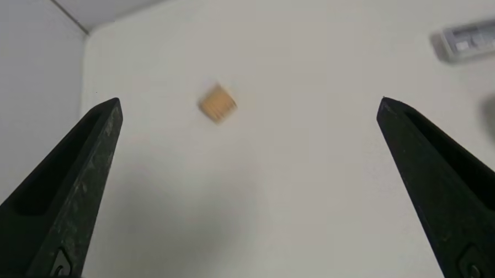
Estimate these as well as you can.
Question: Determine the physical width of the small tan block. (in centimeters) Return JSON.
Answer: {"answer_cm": 3.6}

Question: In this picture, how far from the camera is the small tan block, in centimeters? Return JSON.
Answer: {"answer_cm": 39.2}

